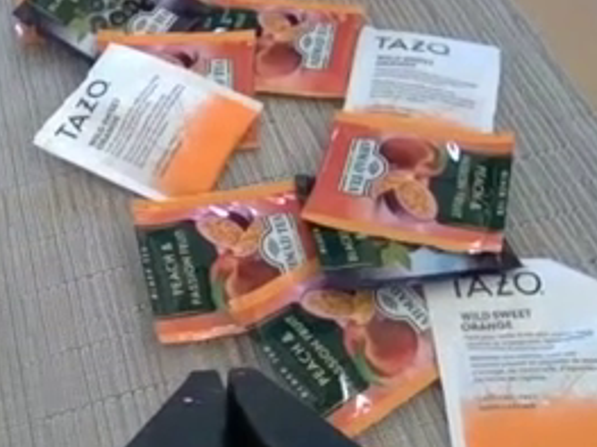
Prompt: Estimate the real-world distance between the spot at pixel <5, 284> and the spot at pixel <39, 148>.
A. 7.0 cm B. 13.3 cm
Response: A

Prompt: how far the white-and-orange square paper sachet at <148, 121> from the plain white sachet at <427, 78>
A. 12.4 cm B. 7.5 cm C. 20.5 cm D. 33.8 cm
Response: A

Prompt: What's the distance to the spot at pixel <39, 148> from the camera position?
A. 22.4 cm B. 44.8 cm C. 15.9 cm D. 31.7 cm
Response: D

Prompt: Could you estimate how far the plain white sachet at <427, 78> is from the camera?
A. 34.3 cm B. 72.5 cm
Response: A

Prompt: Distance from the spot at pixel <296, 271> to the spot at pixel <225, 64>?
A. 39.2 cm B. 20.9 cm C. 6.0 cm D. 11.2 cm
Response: D

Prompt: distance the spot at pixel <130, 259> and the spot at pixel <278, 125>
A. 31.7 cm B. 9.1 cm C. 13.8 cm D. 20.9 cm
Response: B

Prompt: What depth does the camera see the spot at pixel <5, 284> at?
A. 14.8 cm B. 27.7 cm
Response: B

